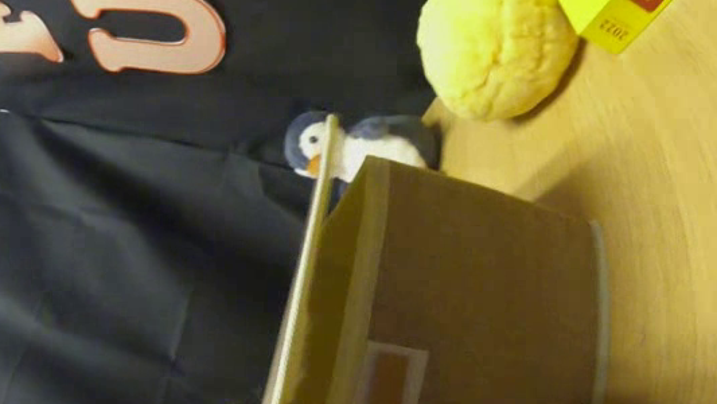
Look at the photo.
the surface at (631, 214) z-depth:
0.24 meters
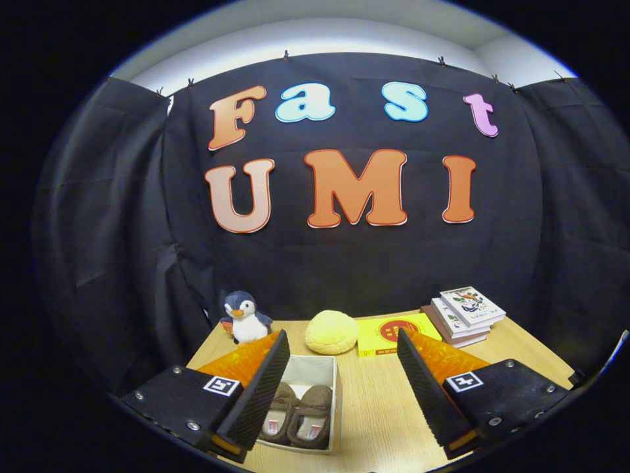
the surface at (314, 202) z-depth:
0.75 meters
